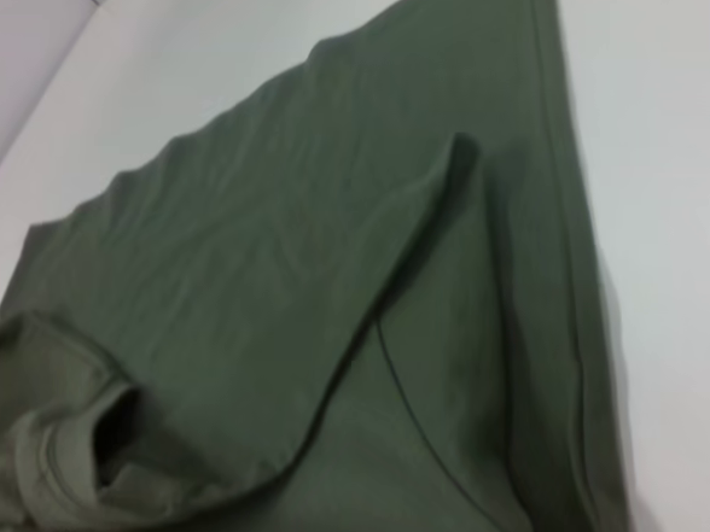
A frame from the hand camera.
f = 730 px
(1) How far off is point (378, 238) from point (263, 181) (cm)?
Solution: 14.3cm.
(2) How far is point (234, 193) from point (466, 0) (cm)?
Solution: 18.6cm.
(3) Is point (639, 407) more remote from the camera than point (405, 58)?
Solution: No.
